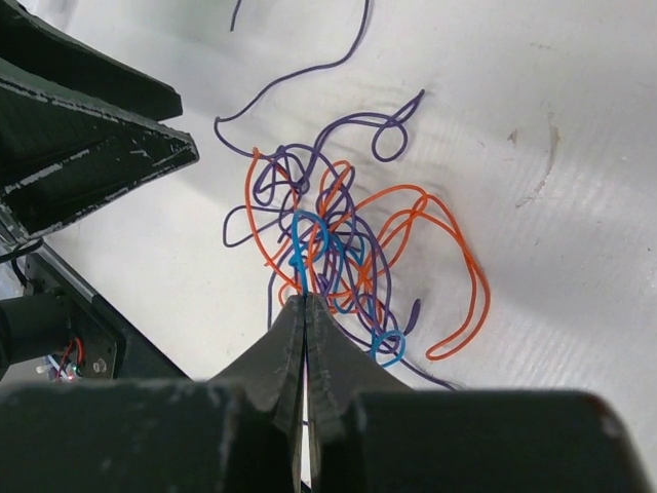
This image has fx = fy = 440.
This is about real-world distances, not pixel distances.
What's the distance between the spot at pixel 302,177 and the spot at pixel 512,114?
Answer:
Around 11.7 centimetres
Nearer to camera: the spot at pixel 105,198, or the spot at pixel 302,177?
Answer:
The spot at pixel 105,198
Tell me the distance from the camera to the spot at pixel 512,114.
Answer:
Around 19.5 centimetres
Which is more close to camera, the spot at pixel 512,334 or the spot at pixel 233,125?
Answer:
The spot at pixel 512,334
